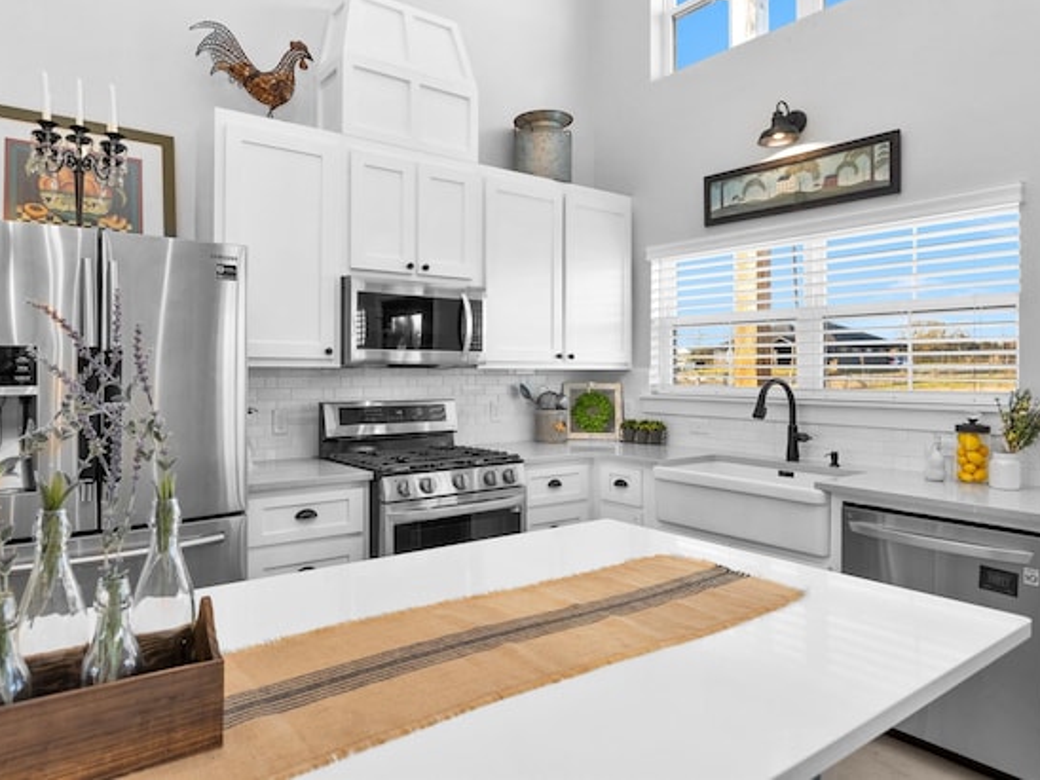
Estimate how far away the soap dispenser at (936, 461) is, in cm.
291.4
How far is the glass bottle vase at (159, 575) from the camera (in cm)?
86.9
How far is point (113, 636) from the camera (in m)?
0.809
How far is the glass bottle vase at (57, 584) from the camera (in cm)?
77.9
